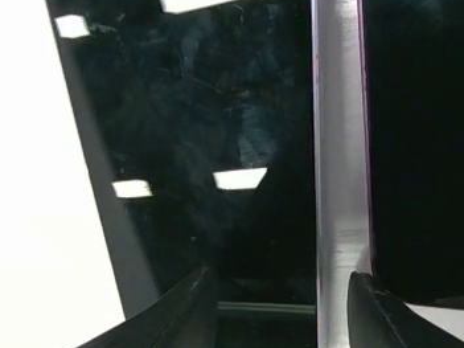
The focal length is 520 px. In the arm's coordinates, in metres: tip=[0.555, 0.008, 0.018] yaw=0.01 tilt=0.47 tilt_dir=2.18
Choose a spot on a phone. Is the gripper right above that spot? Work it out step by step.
Phone: at (179, 4)
Going straight down, the gripper lands at: (284, 274)
Error right in the image: about -0.026 m
Error up in the image: about 0.072 m
Image right, in the arm's axes = (cos(yaw), sin(yaw)) = (cos(0.01), sin(0.01)) = (1.000, 0.010)
Image up, in the arm's axes = (-sin(yaw), cos(yaw)) = (-0.010, 1.000)
Move = error right * image right + error up * image up = -0.026 * (1.000, 0.010) + 0.072 * (-0.010, 1.000) = (-0.027, 0.072) m
Goal = tip + move = (0.555, 0.008) + (-0.027, 0.072) = (0.528, 0.080) m
Distance to move = sqrt((-0.027)^2 + 0.072^2) = 0.077 m
Lined up (within 0.02 m)? 0.077 >= 0.02, so no
